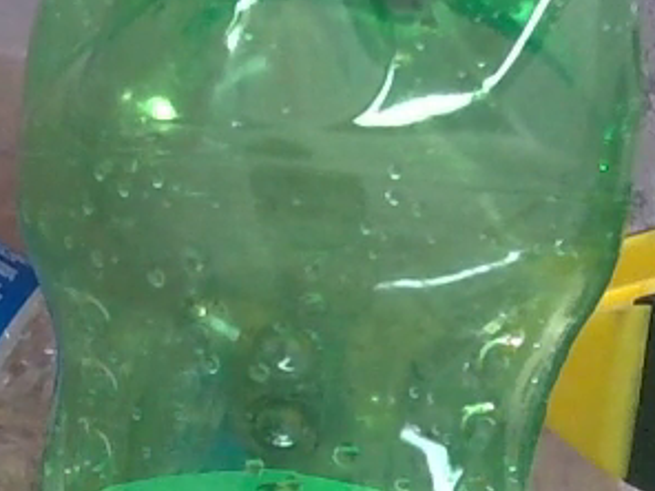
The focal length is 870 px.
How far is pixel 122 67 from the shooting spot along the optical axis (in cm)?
7.1

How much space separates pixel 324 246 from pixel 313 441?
1.5cm

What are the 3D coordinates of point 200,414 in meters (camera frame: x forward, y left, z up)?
(0.066, 0.010, -0.013)

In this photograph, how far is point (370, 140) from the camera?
0.226 feet

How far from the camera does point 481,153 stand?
0.234 ft

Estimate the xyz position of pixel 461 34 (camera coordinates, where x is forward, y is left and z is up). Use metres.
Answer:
(0.073, -0.011, 0.017)

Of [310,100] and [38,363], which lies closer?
[310,100]

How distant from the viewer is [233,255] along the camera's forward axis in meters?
0.067

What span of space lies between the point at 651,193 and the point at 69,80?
2.232 ft

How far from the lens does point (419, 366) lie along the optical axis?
0.069 meters

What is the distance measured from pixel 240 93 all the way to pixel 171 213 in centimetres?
1.1

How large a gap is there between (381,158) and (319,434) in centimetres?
2.2

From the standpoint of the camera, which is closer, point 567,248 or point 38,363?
point 567,248

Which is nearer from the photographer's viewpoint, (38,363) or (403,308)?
(403,308)

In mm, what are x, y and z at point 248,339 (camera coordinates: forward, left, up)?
(66, 6, -7)

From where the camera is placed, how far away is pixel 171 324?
68mm

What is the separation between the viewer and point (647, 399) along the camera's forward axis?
0.548ft

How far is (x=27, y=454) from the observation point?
186mm

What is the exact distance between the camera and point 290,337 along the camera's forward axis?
0.066 m

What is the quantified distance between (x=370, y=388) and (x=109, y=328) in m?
0.022
